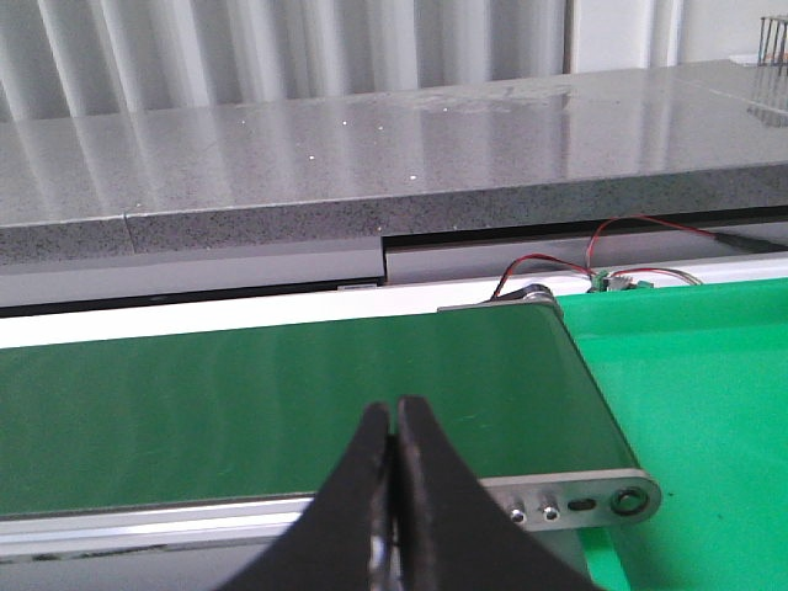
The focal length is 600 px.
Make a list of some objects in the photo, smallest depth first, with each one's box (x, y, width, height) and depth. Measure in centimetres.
dark green board: [0, 304, 635, 212]; 31.5 cm
small green connector: [590, 270, 19, 22]; 53.0 cm
grey stone slab: [0, 218, 134, 48]; 54.2 cm

